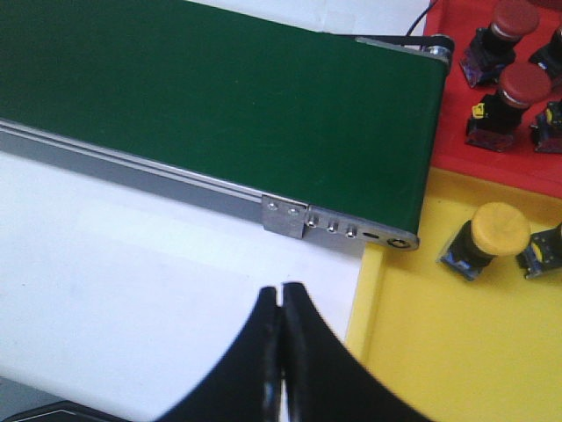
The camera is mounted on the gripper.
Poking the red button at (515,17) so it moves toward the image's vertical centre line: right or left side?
right
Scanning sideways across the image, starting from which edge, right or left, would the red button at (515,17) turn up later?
left
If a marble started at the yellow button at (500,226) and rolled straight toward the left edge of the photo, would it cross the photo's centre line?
yes
